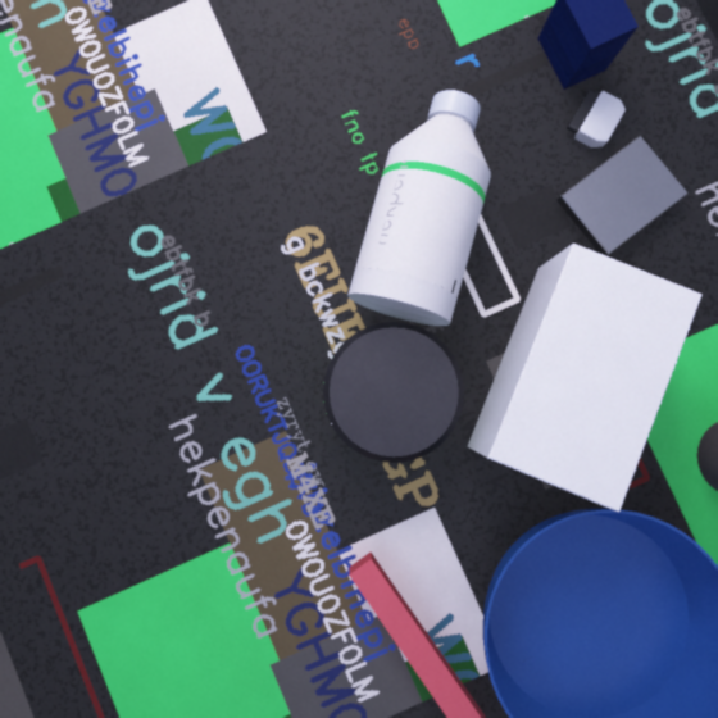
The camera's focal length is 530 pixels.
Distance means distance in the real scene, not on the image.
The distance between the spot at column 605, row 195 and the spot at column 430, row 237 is 139 mm.
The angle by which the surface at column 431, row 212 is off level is 4°.
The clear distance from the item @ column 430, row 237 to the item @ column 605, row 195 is 55 mm.
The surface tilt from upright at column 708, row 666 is 16°.
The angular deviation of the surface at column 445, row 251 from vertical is 60°.
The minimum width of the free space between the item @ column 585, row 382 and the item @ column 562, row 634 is 3 mm.
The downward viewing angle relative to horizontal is 86°.
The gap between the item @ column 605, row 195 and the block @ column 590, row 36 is 53 mm.
